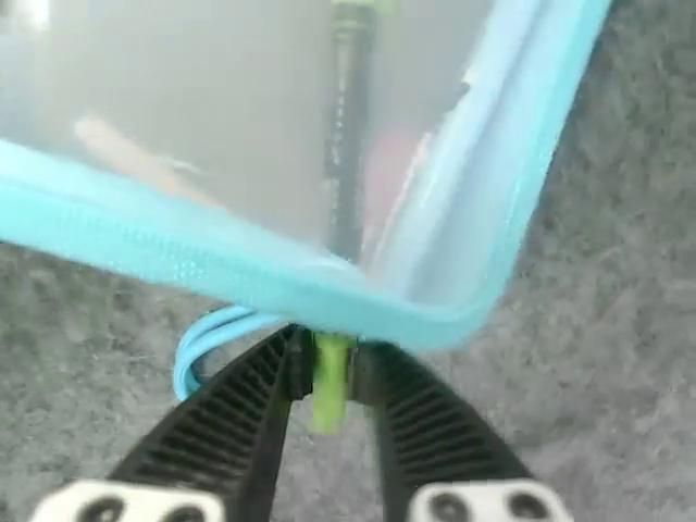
### whether the pouch located at x=185, y=119 is farther from the viewer than the green pen located at x=330, y=390
Yes.

### Roughly how much farther back than the point at x=283, y=70 is the point at x=222, y=337?
3.1cm.

### What's the distance to the point at x=59, y=141 from the camera position?
18.6cm.

### I'm checking: the point at x=30, y=33 further than 9.5cm from the camera?
Yes.

